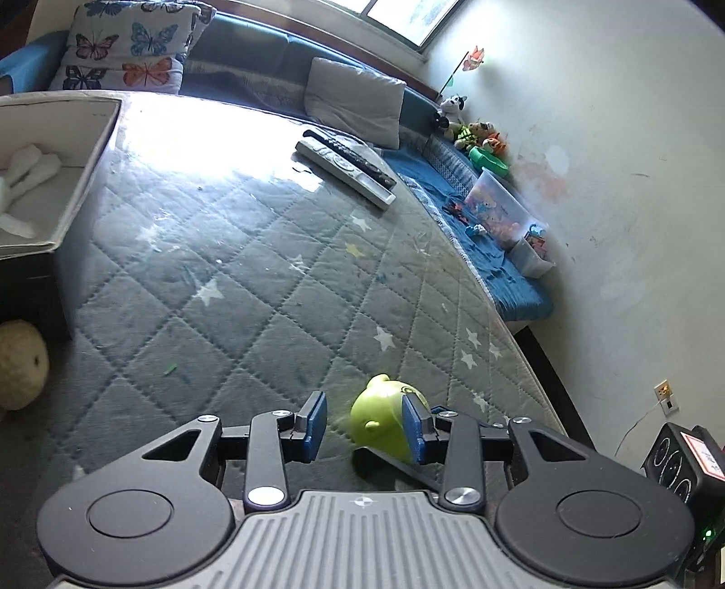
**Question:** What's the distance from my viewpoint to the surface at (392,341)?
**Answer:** 28.6 cm.

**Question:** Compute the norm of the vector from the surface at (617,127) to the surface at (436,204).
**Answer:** 123.8 cm.

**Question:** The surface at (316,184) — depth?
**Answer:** 38.8 cm.

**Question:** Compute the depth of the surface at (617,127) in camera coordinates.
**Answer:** 126.6 cm.

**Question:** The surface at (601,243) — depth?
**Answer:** 146.0 cm.

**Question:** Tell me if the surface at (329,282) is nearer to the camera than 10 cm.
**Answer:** No.

